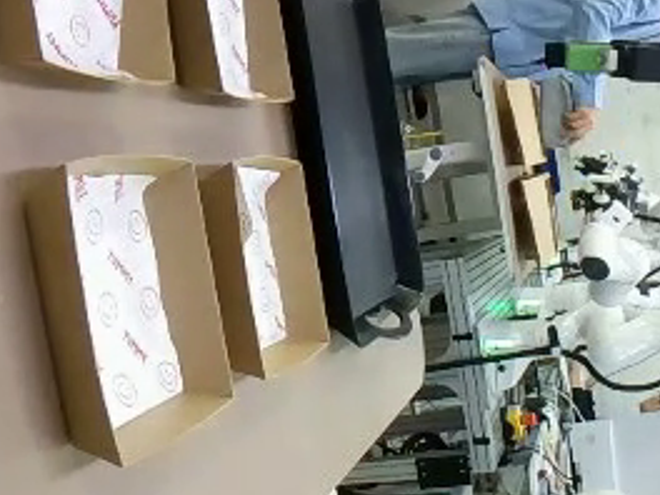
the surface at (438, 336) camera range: 257.6 centimetres
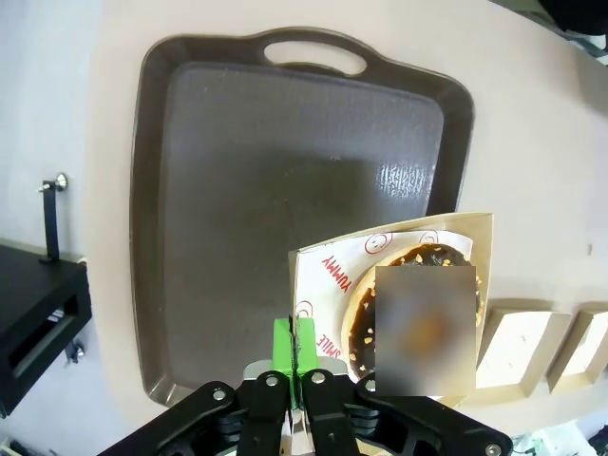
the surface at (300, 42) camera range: 26.3 centimetres
